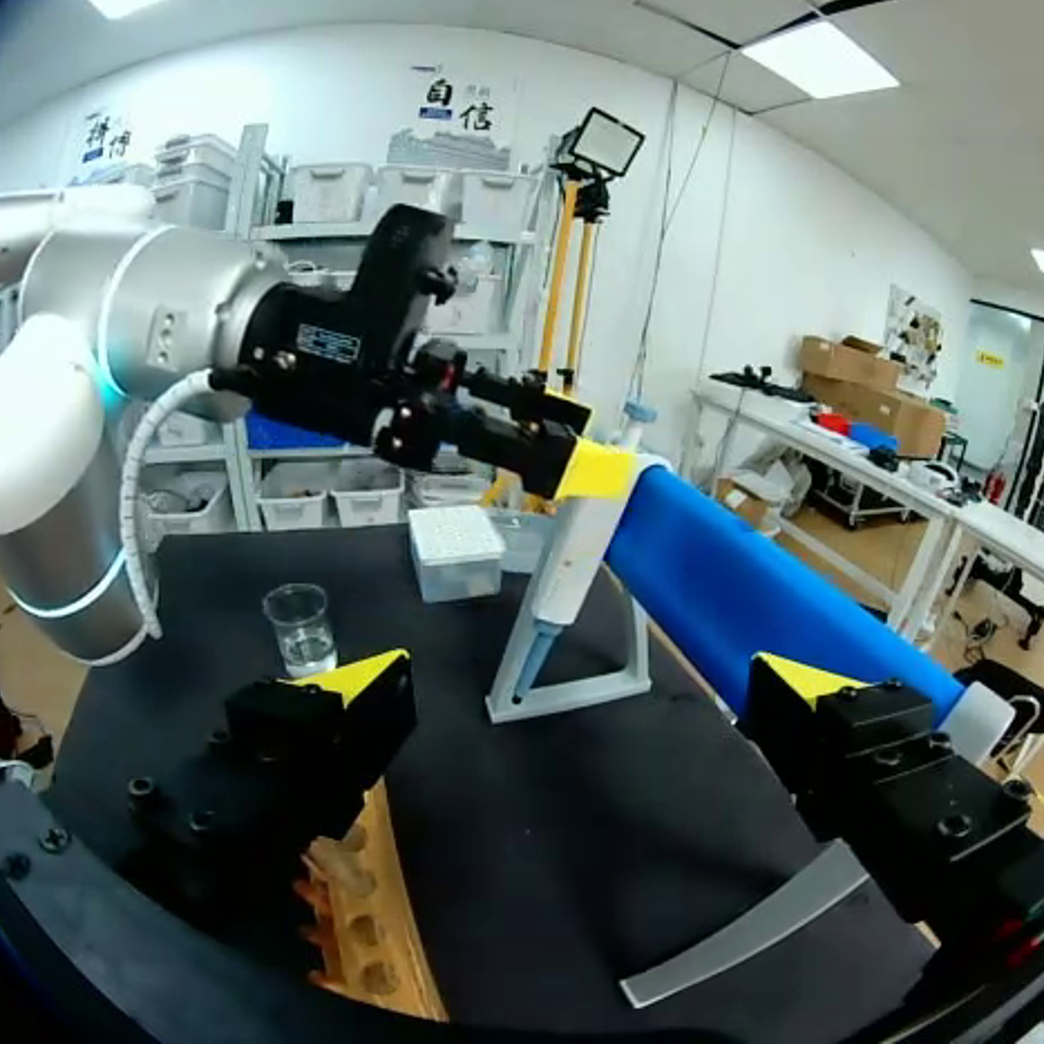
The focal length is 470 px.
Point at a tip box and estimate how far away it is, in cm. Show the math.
Location: (454, 553)
Edge pixels: (413, 557), (506, 547)
Apparent span = √((506 - 413)² + (557 - 547)²) = 94 px
Actual span ≈ 11.4 cm
Distance = focal length · actual span / apparent span = 470 · 11.4 / 94 = 57.0 cm
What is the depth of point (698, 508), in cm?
23.6
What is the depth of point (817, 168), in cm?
249.6
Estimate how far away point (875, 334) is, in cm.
331.3
